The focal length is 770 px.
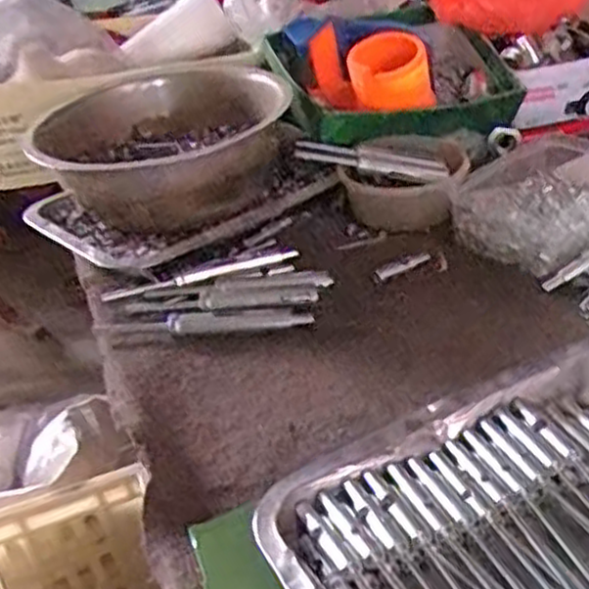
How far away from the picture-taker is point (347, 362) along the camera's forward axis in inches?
20.99

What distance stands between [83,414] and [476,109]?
606 millimetres

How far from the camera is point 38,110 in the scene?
0.753 m

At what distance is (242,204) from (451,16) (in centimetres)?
29.9

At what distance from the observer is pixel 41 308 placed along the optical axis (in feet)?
5.148

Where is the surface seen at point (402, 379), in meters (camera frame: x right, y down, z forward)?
(0.073, 0.057, 0.516)

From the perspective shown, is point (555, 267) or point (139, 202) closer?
point (555, 267)

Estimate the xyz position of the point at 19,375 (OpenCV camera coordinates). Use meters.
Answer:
(-0.516, 0.154, 1.517)

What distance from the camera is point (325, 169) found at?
0.698m

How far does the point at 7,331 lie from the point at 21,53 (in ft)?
2.889

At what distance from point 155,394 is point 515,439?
0.236 meters

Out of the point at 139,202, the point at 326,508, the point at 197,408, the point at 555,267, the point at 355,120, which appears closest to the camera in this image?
the point at 326,508

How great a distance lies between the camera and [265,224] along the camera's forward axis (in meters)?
0.693

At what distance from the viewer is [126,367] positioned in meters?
0.553

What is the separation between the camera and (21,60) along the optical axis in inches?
31.36

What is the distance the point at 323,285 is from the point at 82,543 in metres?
0.486

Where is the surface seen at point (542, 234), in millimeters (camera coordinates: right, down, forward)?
(195, -47, 592)

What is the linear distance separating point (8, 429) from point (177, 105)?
0.502 meters

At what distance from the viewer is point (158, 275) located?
0.629 metres

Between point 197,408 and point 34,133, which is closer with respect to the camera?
point 197,408

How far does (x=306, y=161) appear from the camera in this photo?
2.265 ft

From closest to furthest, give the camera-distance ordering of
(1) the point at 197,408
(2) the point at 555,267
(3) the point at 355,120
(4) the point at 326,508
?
(4) the point at 326,508, (1) the point at 197,408, (2) the point at 555,267, (3) the point at 355,120

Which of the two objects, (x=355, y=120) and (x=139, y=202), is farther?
(x=355, y=120)
